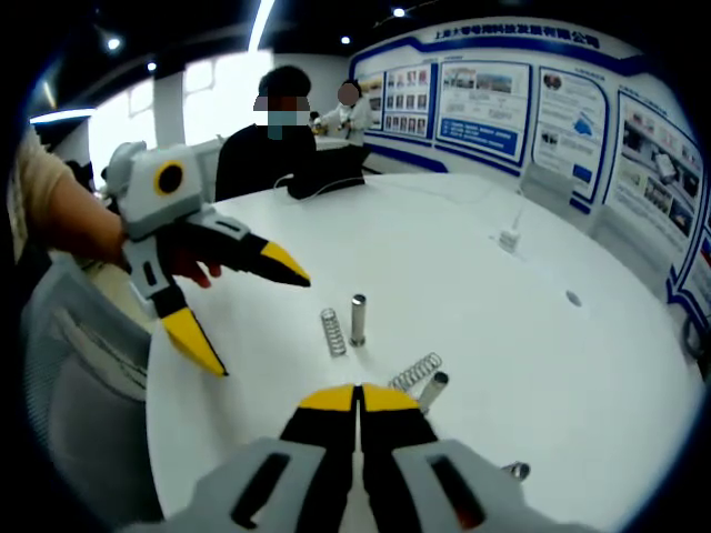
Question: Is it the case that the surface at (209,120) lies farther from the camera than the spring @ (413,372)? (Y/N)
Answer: Y

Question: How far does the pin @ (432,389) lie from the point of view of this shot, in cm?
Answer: 13

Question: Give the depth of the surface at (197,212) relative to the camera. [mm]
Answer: 168

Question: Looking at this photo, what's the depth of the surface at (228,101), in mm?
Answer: 2610

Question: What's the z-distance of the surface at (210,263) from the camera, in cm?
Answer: 20

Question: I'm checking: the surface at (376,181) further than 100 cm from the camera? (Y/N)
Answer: N

